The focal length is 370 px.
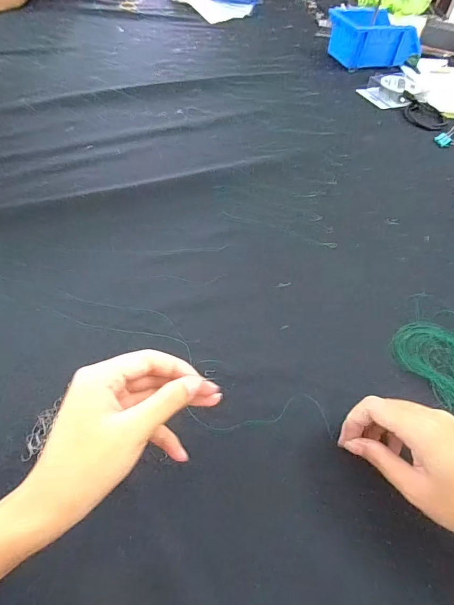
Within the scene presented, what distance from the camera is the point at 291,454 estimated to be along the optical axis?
1.008 feet

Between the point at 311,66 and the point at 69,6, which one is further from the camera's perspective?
the point at 69,6

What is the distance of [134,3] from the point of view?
3.149 feet

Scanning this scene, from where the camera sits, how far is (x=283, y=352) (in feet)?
1.17

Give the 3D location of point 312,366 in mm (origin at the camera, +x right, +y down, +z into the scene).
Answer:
(82, 62, 348)

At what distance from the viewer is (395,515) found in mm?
279

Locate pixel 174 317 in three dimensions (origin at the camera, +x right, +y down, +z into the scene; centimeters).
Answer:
(-5.3, 1.6, 37.0)

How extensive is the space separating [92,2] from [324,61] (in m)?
0.62

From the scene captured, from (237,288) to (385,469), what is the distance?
0.724 ft

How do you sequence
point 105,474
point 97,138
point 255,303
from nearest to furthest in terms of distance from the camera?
point 105,474
point 255,303
point 97,138

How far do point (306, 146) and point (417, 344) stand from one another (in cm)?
36.8

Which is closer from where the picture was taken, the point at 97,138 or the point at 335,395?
the point at 335,395

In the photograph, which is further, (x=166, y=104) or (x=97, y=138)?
(x=166, y=104)

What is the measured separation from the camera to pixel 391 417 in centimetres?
25.3

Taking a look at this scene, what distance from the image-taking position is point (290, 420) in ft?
1.04

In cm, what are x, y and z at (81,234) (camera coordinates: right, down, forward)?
(-16.7, -7.8, 42.5)

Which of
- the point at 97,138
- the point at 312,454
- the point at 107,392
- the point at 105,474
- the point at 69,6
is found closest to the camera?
the point at 105,474

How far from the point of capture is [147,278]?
1.310 feet

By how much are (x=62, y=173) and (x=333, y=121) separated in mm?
453

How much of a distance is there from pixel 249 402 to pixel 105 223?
10.60 inches

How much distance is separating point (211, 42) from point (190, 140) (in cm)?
43.4

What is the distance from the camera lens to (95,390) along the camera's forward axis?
209 mm

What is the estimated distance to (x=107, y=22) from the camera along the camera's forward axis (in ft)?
2.86
